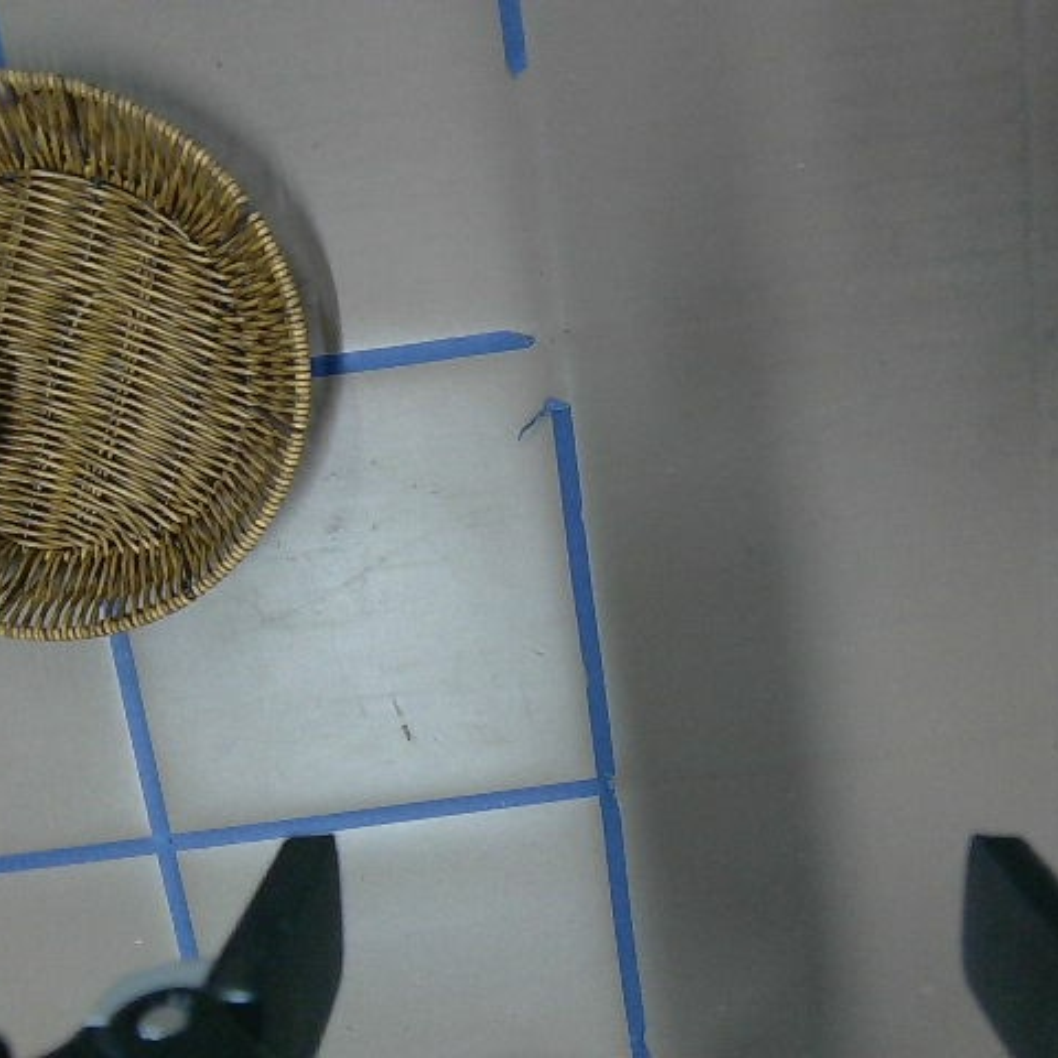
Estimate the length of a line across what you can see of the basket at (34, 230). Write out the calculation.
Physical size ~ 24.7 cm
Edges: (72, 80), (72, 638)
Size in pixels = 638 - 80 = 558 px
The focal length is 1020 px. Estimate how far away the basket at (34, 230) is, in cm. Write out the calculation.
Distance from the camera = focal length * physical size / size in pixels = 1020 * 24.7 / 558 = 45.2 cm
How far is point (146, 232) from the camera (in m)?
0.476
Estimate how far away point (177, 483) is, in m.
0.498
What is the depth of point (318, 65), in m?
0.471
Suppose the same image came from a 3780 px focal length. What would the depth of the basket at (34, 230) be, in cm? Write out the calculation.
Distance from the camera = focal length * physical size / size in pixels = 3780 * 24.7 / 558 = 167.3 cm
